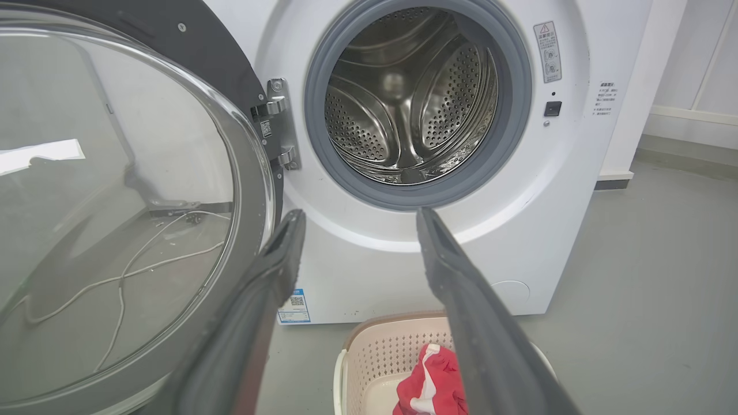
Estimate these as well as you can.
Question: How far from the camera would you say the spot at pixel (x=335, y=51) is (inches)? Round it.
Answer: 15 in.

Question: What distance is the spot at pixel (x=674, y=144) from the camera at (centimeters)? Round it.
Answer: 135 cm.

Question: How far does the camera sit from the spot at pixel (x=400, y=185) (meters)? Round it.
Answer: 0.52 m.

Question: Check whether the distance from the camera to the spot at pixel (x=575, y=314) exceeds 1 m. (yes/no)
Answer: No.

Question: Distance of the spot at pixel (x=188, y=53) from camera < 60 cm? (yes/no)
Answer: Yes.

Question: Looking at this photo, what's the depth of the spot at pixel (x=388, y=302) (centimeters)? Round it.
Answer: 60 cm.

